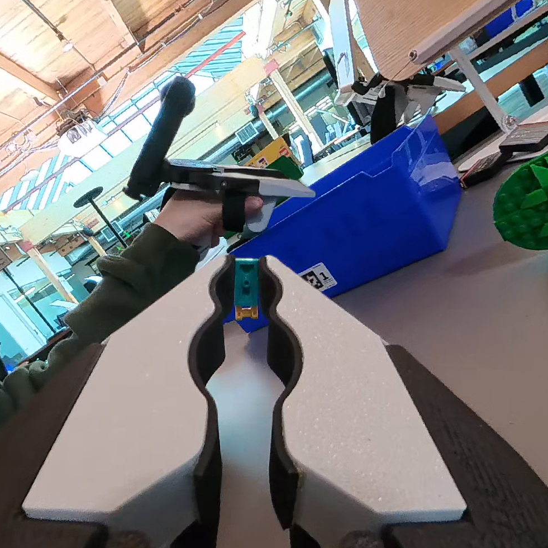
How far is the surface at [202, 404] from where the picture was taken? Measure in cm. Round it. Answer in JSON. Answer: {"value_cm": 8}
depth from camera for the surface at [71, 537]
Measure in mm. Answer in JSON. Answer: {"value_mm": 57}
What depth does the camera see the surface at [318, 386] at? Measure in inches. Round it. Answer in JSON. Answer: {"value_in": 3}
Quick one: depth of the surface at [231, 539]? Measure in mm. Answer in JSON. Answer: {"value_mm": 233}
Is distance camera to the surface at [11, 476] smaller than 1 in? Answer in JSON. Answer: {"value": false}
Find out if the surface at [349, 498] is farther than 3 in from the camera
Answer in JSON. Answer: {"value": false}
